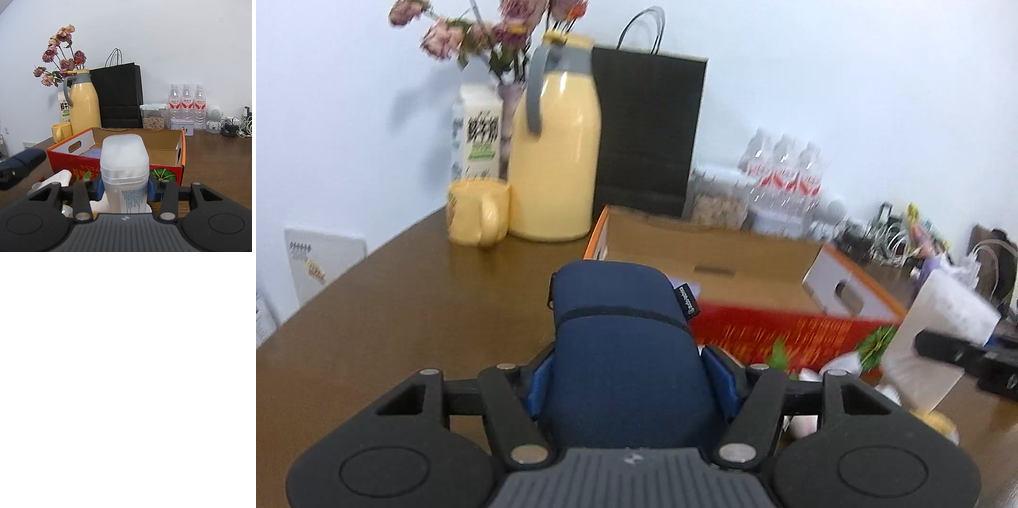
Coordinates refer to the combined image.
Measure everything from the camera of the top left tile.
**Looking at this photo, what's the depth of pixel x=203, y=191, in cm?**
It's roughly 7.5 cm from the lens.

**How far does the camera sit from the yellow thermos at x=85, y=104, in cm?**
That's 58.6 cm.

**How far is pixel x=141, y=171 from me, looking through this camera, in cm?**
The camera is 9.9 cm from pixel x=141, y=171.

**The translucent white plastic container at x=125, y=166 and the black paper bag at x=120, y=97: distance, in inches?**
I get 23.3 in.

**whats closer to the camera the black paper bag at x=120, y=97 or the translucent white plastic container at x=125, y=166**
The translucent white plastic container is nearer.

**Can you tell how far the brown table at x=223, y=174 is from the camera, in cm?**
The depth is 27.8 cm.

